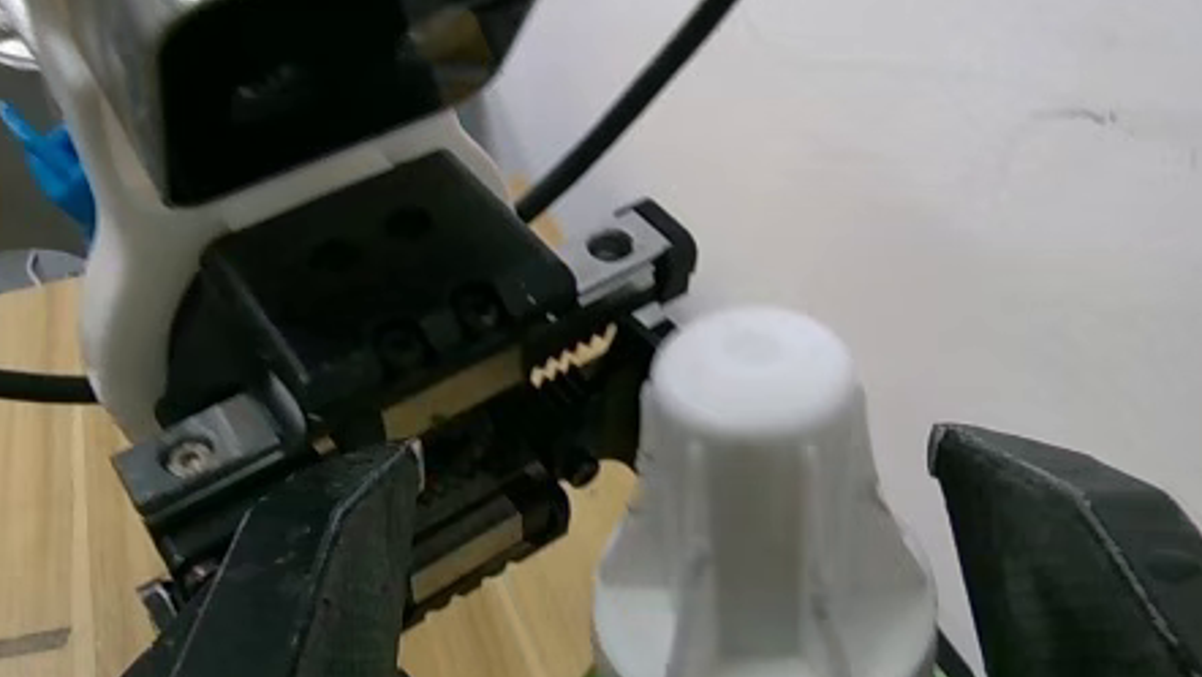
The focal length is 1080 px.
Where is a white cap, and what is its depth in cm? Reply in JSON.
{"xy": [762, 591], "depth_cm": 8.4}
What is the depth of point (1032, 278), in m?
0.277
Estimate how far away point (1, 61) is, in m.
0.170
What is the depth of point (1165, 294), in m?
0.237
